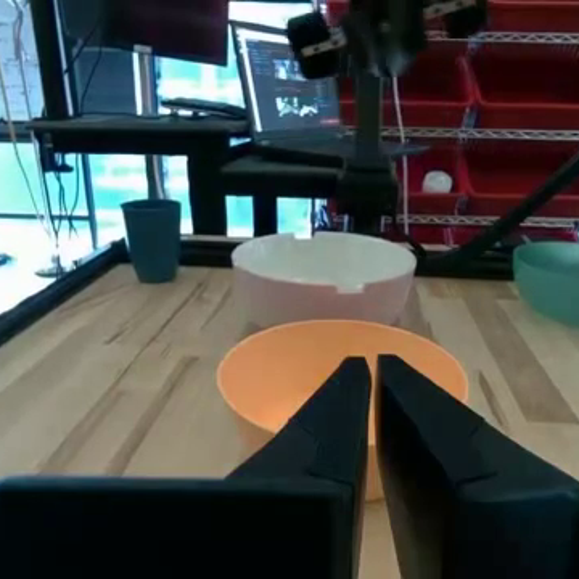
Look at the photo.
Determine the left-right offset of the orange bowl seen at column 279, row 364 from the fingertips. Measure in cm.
Left: 4.0 centimetres
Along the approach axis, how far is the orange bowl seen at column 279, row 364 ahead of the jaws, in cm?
24.8 centimetres
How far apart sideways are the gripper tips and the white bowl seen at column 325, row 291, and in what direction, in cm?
Left: 0.6 centimetres
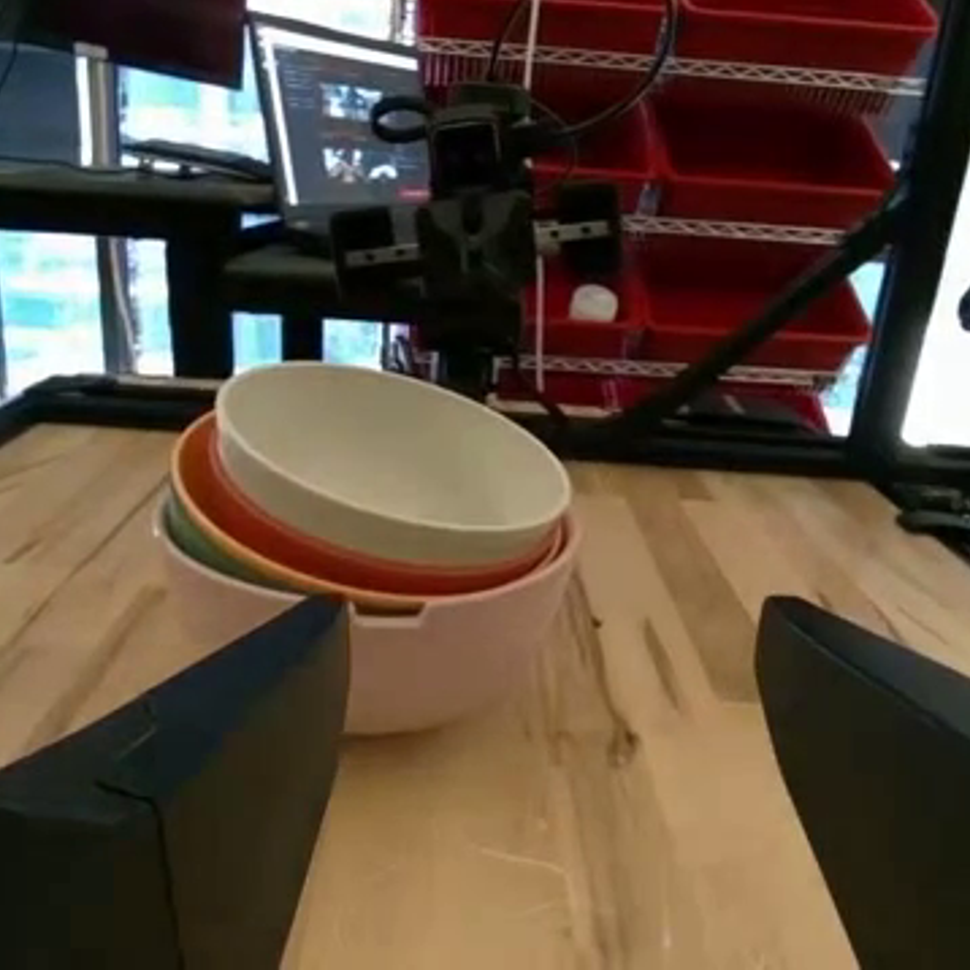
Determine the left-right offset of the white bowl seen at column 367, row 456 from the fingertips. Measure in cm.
Left: 5.9 centimetres
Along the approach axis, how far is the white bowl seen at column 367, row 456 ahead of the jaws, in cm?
29.7 centimetres
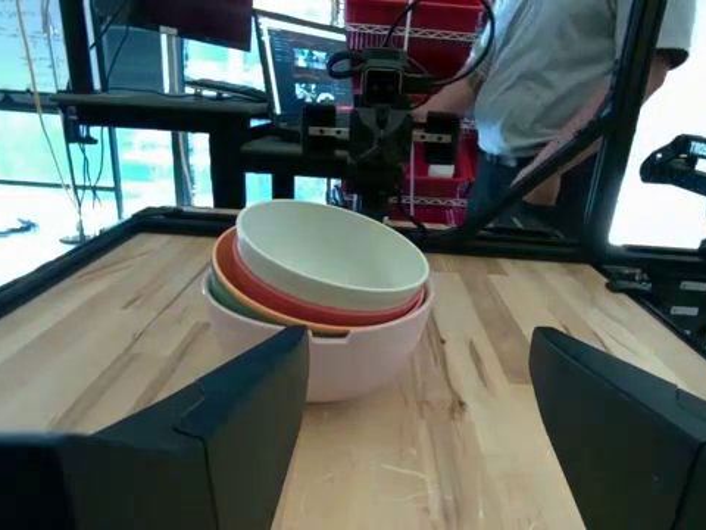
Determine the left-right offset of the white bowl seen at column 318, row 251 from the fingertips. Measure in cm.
Left: 5.8 centimetres
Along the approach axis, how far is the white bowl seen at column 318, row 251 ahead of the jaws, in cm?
29.4 centimetres
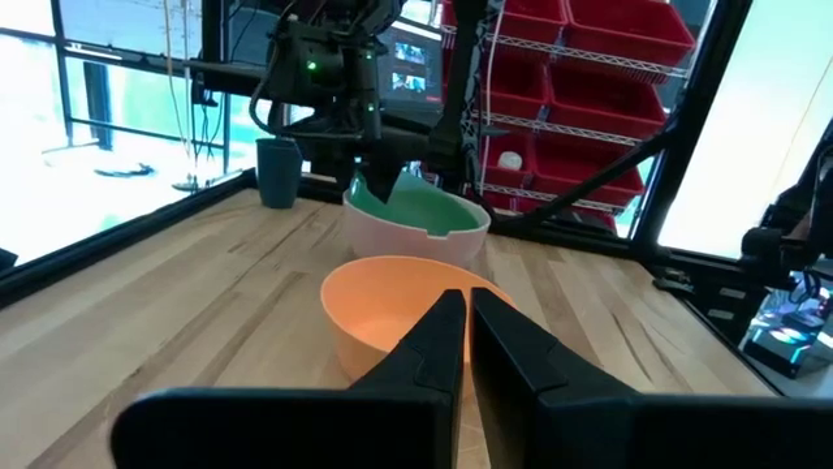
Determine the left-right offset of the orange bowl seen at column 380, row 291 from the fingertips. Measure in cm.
Left: 5.0 centimetres
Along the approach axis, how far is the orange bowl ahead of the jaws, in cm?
27.6 centimetres
